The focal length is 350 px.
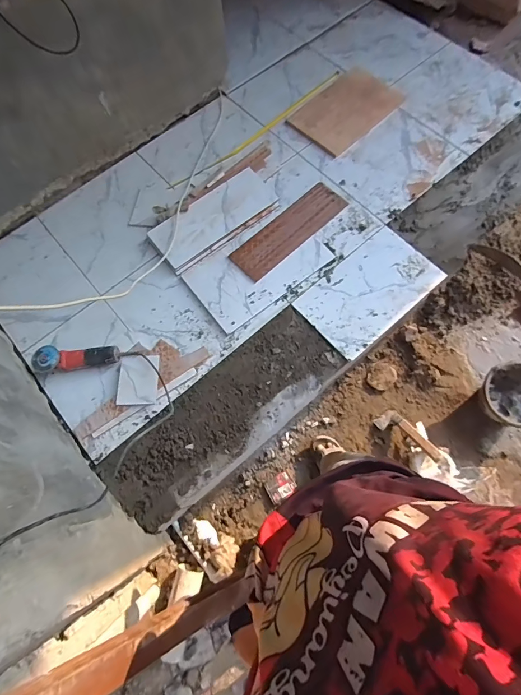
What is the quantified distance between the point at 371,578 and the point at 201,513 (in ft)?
3.879

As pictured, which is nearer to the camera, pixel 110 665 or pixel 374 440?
pixel 110 665

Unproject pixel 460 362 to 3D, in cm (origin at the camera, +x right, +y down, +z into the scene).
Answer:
(82.7, 6.4, 145.9)

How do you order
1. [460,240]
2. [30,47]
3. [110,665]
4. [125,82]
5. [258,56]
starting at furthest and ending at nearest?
[258,56] > [460,240] > [125,82] > [30,47] > [110,665]

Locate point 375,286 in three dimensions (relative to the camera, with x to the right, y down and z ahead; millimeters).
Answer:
(424, -225, 1308)

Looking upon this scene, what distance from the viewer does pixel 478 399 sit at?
136.7cm

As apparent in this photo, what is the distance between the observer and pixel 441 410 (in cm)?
141.4

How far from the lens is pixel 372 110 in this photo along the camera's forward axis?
1.580 meters

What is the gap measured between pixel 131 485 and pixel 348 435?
0.801 metres

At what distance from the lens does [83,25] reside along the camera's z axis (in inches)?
43.68

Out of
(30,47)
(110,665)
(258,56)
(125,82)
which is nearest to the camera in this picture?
(110,665)

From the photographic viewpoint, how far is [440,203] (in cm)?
144.7

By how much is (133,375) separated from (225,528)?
648 mm

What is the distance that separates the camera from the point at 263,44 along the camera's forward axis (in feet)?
5.792

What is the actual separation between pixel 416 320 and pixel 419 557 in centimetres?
141.3

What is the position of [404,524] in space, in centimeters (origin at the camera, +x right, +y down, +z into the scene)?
(10.9, 13.4, 26.8)

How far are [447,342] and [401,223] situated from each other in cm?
53.1

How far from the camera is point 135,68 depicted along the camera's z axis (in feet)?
4.342

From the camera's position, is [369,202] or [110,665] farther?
[369,202]

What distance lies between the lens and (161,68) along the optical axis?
1.385m

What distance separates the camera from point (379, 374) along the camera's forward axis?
57.19 inches

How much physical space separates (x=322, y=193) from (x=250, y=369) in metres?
0.780

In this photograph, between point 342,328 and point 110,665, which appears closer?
point 110,665
